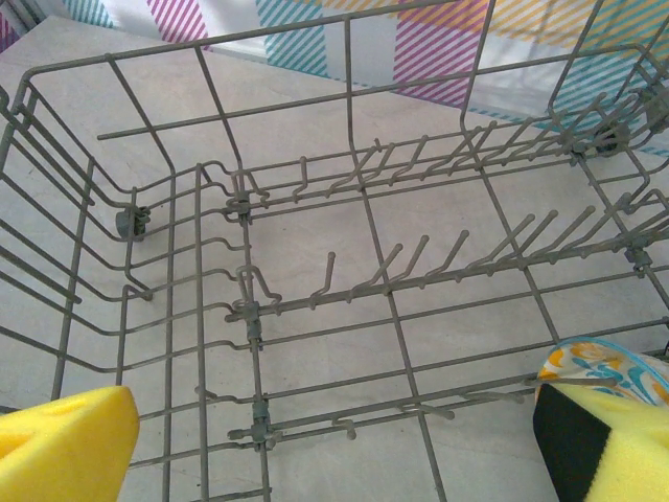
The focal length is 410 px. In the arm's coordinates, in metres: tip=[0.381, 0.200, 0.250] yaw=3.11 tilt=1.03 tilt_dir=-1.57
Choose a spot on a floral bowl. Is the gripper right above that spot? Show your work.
Floral bowl: pixel (601, 366)
Spot straight below the gripper: (352, 480)
Gap right in the image ~ 0.146 m
Gap up in the image ~ 0.051 m
Image right, in the arm's axes = (cos(yaw), sin(yaw)) = (cos(3.11), sin(3.11)) = (-1.000, 0.032)
Image up, in the arm's axes = (-sin(yaw), cos(yaw)) = (-0.032, -1.000)
Move = gap right * image right + gap up * image up = 0.146 * (-1.000, 0.032) + 0.051 * (-0.032, -1.000) = (-0.148, -0.046) m
New position = tip + move = (0.381, 0.200) + (-0.148, -0.046) = (0.233, 0.154) m
Length of the move = sqrt((-0.148)**2 + (-0.046)**2) = 0.155 m
Lined up (within 0.02 m)? 0.155 >= 0.02, so no
